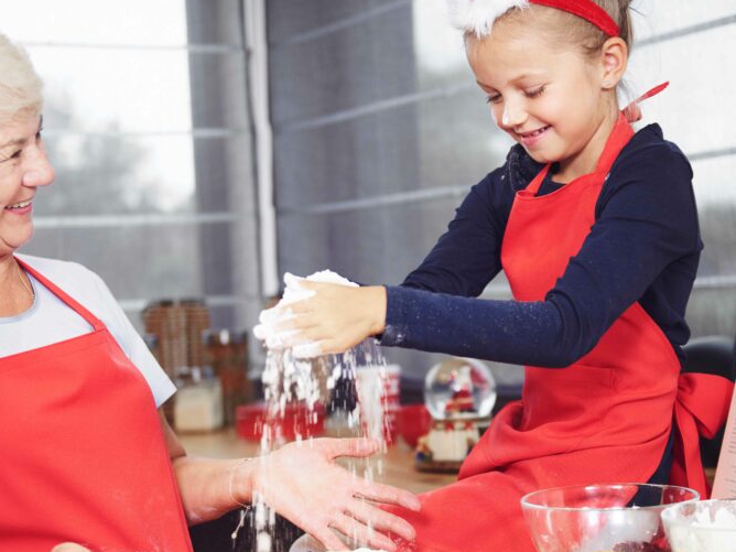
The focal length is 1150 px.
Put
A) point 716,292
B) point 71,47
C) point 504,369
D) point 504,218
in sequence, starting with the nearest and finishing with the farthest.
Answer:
point 504,218 → point 716,292 → point 504,369 → point 71,47

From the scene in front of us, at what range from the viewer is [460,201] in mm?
3522

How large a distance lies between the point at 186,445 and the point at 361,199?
3.93ft

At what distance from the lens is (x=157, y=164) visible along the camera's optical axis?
4.22 m

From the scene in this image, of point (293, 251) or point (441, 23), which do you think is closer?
point (441, 23)

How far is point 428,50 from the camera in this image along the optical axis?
367cm

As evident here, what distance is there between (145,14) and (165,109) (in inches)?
13.5

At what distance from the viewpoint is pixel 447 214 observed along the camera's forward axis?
11.7 ft

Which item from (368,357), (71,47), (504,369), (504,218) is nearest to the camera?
(368,357)

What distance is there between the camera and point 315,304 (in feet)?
3.31

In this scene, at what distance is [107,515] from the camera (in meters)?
1.38

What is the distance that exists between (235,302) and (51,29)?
1183mm

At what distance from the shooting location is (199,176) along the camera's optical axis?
14.1ft

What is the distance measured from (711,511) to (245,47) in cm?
362

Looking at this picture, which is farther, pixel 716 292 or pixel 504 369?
pixel 504 369

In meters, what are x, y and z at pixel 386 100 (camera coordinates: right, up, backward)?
(0.06, 0.58, -3.86)

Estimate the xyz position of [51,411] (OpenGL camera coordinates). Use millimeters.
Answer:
(-367, -157, -1334)

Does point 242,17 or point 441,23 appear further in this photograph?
point 242,17

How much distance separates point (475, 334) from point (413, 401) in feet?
8.09

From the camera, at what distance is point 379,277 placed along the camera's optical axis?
3.92m

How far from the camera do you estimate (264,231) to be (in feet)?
14.6

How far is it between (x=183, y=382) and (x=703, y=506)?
266 centimetres

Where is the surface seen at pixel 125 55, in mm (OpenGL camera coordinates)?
(-867, 786, -4131)
